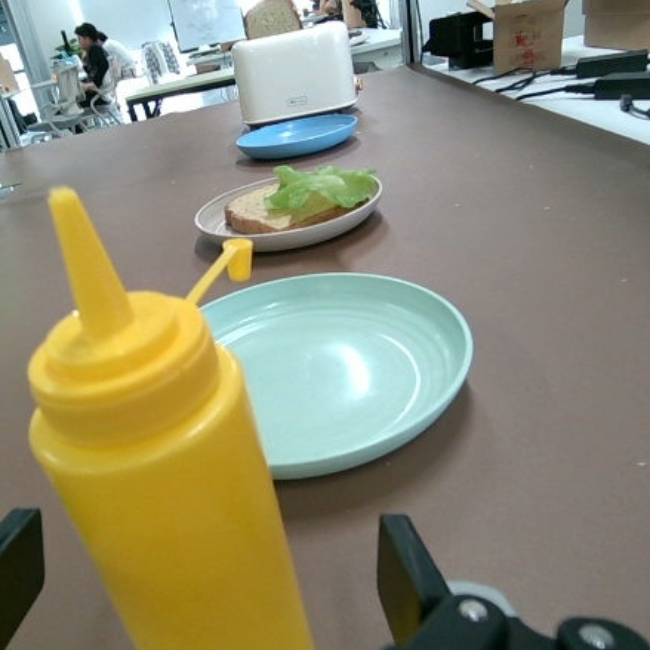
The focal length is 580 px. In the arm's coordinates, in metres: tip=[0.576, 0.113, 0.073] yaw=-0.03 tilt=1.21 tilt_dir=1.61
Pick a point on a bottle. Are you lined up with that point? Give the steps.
Bottle: pixel (171, 507)
Going straight down, the gripper lands: below the image
Offset right in the image ≈ 0.003 m
Offset up in the image ≈ -0.038 m, ignoring height (the point only appears above the landing spot because of the viewpoint)
Image right, in the arm's axes = (cos(yaw), sin(yaw)) = (cos(-0.03), sin(-0.03)) = (1.000, -0.030)
Image up, in the arm's axes = (-sin(yaw), cos(yaw)) = (0.030, 1.000)
Move = offset right * image right + offset up * image up = 0.003 * (1.000, -0.030) + (-0.038) * (0.030, 1.000) = (0.002, -0.038) m
Target = tip + move = (0.576, 0.113) + (0.002, -0.038) = (0.578, 0.075) m
Length of the move = sqrt(0.002^2 + (-0.038)^2) = 0.038 m
Lined up (within 0.02 m)? 0.038 >= 0.02, so no
